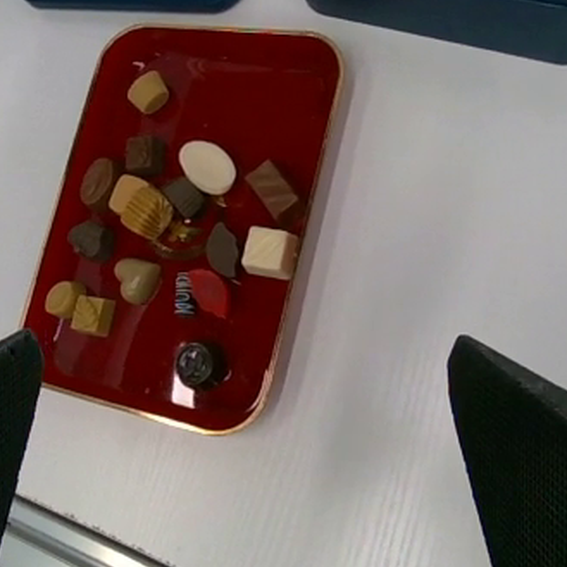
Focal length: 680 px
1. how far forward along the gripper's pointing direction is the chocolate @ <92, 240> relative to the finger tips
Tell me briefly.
Roughly 19.9 cm.
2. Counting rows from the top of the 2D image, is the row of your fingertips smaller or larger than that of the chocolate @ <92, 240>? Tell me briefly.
The row number is larger for the fingertips.
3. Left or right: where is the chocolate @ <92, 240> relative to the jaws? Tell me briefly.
The answer is left.
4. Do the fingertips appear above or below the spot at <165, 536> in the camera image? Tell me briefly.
In the camera image, the fingertips are above the spot at <165, 536>.
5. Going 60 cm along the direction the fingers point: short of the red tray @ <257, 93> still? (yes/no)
no
